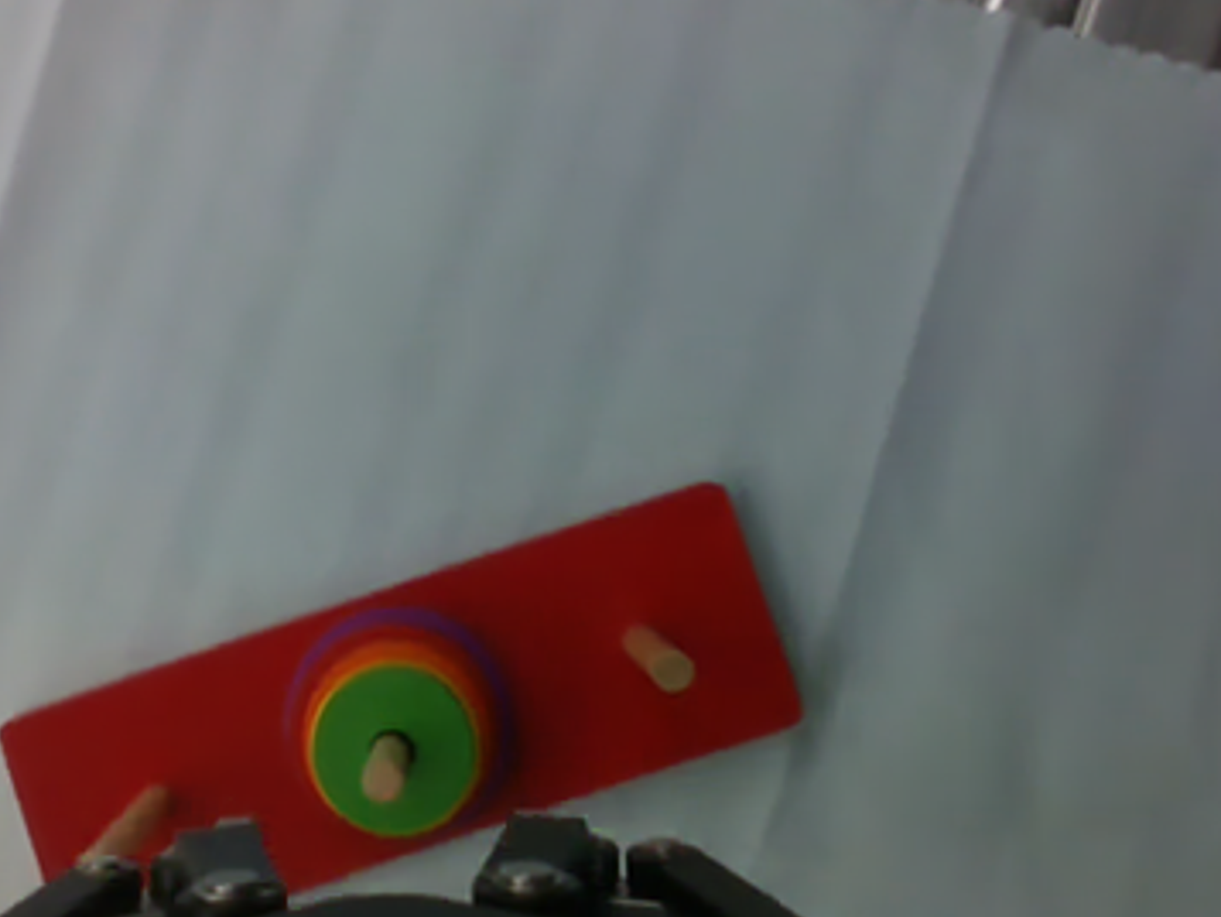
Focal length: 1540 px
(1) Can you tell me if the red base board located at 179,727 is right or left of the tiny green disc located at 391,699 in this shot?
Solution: left
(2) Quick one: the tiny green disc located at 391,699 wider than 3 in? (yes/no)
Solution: no
